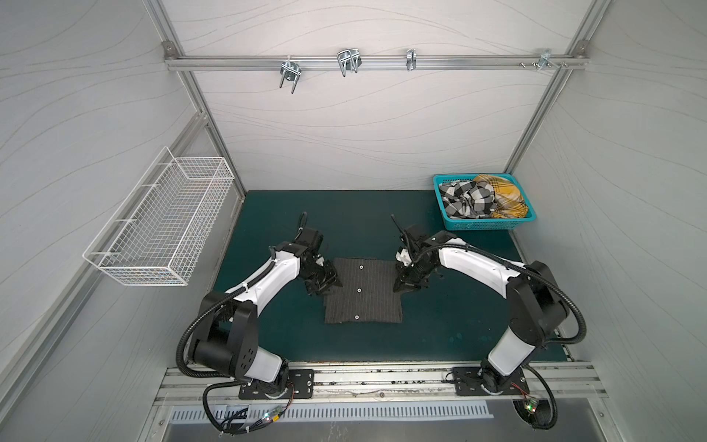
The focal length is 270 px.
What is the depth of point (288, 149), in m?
1.086
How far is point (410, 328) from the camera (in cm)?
85.3
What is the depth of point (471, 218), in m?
1.074
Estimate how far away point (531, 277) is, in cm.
52.0
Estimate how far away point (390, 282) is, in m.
0.930
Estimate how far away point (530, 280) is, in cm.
52.3
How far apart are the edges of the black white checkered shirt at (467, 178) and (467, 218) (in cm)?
17.0
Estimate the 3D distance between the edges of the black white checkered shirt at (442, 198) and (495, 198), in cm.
19.9
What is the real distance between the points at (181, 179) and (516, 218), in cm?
116.3
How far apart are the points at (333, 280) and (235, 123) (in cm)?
70.0
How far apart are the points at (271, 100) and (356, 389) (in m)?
0.947
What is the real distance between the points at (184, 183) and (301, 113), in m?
0.453
